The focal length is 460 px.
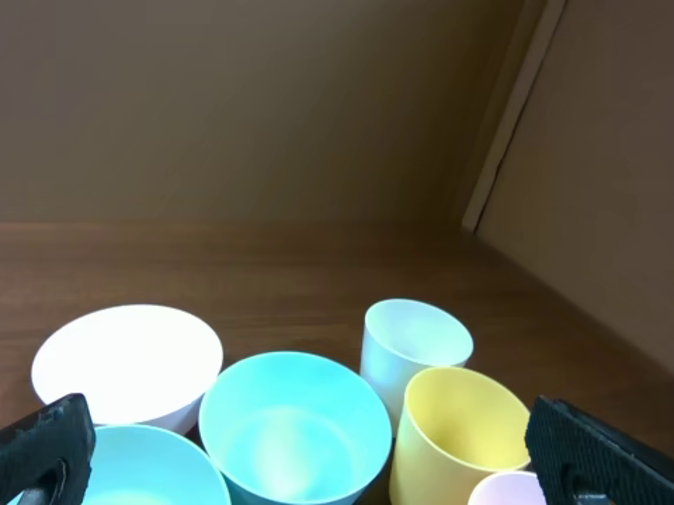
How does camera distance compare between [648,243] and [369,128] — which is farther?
[369,128]

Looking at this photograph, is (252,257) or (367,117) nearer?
(252,257)

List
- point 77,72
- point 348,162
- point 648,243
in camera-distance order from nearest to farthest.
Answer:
point 77,72 → point 648,243 → point 348,162

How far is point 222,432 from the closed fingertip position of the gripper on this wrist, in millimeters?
233

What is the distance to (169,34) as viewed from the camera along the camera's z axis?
19.97 inches

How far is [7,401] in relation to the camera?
1.012 feet

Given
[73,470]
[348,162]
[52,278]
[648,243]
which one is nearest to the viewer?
[73,470]

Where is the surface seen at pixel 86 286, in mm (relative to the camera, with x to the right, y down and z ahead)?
(-250, 34, 444)

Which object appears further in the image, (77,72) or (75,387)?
(77,72)

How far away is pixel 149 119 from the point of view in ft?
1.778

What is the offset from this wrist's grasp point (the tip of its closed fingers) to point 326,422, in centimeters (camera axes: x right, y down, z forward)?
(-0.5, 9.2, 24.3)

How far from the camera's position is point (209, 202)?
62.0cm

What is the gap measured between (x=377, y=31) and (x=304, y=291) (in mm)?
355

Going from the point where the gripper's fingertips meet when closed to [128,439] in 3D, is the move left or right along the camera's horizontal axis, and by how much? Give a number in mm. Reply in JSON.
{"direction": "left", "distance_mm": 114}

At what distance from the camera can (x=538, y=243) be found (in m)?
0.658

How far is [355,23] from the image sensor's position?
0.580m

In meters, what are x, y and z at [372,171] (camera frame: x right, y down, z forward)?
(0.054, -0.123, 0.694)

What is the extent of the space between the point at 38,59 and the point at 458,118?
1.831ft

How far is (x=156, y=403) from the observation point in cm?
33.1

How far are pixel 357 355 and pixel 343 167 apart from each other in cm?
33.1

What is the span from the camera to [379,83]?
0.630 m

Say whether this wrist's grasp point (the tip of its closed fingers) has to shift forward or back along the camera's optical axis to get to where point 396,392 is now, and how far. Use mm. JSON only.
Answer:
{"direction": "forward", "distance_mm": 217}

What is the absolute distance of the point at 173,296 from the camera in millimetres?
456

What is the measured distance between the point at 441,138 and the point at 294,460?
549 millimetres

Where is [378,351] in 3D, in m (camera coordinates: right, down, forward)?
(0.028, 0.067, 0.311)

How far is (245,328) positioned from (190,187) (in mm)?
255

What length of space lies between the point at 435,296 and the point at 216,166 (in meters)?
0.328
